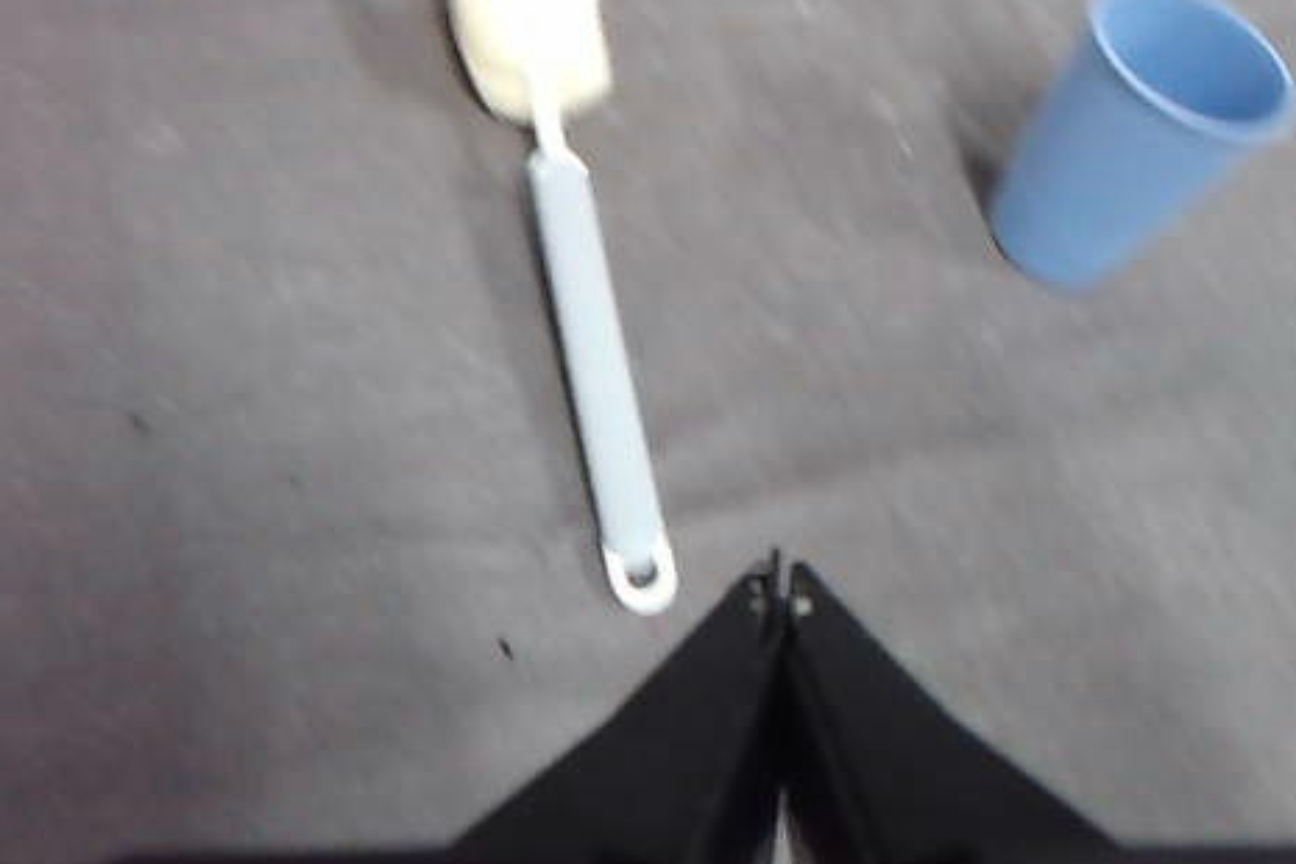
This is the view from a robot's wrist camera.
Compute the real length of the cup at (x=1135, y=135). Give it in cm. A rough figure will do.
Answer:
Approximately 12 cm
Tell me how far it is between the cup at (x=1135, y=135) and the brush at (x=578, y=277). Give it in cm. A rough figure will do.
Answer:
Approximately 20 cm
